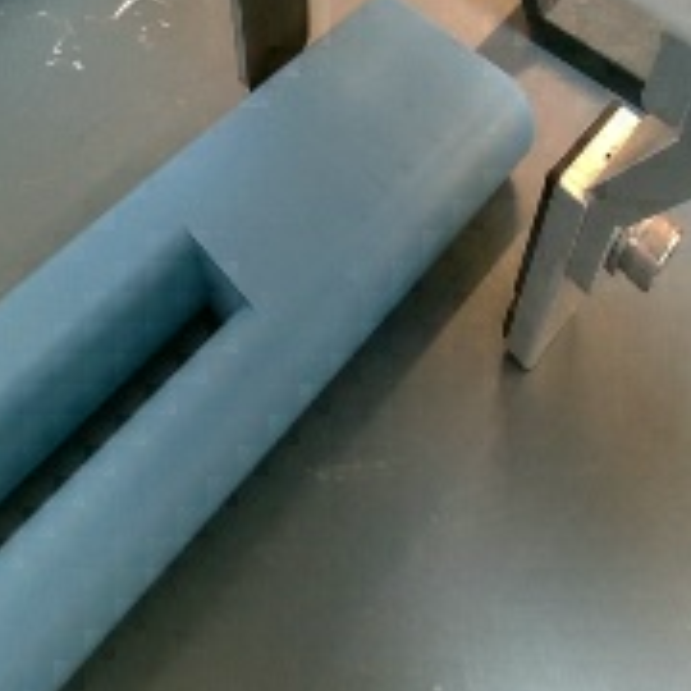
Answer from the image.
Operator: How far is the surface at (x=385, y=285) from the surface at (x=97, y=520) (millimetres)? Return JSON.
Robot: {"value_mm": 61}
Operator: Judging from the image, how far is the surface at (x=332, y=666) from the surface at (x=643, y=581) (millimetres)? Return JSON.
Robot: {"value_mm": 57}
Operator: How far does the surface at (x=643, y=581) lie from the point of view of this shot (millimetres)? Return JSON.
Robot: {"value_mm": 110}
